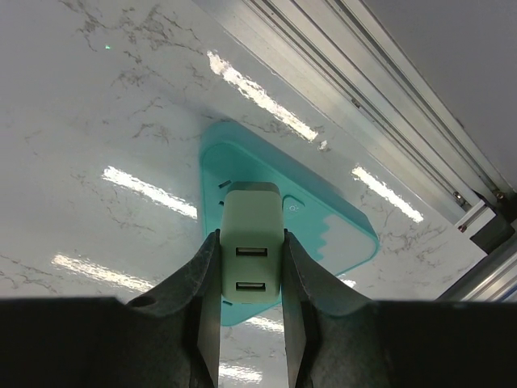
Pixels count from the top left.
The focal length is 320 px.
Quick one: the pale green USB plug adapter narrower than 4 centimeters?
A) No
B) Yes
B) Yes

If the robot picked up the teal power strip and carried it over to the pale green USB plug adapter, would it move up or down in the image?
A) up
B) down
B) down

